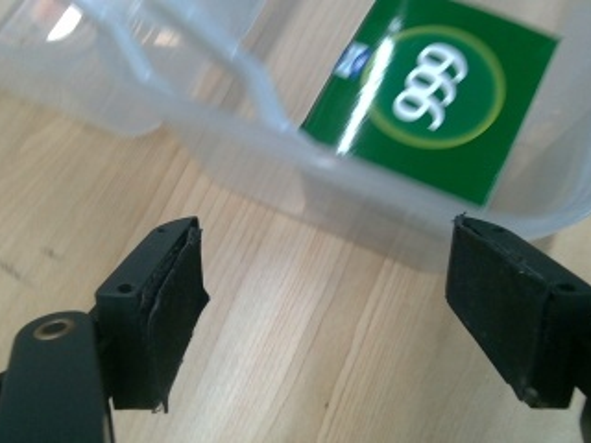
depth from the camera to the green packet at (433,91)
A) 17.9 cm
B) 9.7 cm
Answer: A
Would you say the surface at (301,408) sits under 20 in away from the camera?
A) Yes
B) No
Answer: A
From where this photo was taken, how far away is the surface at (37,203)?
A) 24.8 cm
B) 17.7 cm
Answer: A
